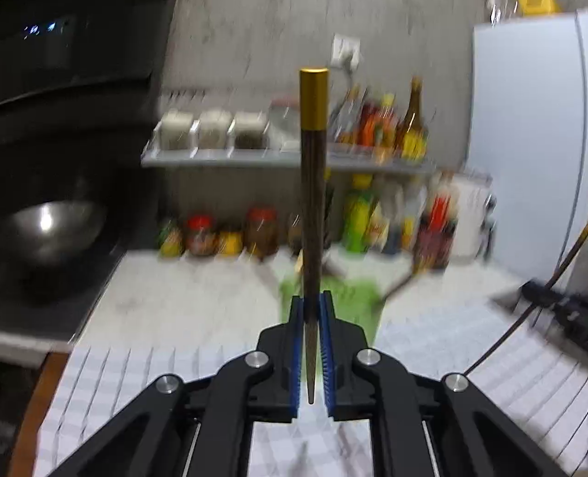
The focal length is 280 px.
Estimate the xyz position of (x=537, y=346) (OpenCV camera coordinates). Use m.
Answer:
(0.516, 0.234, 0.405)

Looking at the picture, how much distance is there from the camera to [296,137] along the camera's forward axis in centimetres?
68.5

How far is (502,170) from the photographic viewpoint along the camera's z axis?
770 mm

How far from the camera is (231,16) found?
0.590 m

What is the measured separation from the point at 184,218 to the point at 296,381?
760mm

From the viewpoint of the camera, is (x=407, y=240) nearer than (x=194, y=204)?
No

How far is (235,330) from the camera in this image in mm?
488

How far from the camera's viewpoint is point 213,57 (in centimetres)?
62.7

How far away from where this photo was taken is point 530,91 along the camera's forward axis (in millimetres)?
589

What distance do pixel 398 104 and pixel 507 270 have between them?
679mm

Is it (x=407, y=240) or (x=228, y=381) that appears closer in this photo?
(x=228, y=381)

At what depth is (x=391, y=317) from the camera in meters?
0.543

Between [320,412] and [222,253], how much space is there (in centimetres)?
54.1

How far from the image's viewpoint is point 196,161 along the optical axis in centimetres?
59.3

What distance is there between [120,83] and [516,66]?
1221 mm

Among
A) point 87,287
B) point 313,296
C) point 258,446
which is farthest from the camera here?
point 87,287

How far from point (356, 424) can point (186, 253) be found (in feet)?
2.087

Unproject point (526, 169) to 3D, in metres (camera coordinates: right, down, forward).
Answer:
(0.751, -0.223, 0.672)

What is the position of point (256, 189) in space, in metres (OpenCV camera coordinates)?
(-0.107, -0.138, 0.788)

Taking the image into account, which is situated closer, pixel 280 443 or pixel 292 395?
pixel 292 395

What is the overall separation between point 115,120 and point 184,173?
0.823ft

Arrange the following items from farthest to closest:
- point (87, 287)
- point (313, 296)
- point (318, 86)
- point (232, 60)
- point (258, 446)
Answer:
point (232, 60) > point (87, 287) > point (258, 446) > point (313, 296) > point (318, 86)

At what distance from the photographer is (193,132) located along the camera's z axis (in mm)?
616
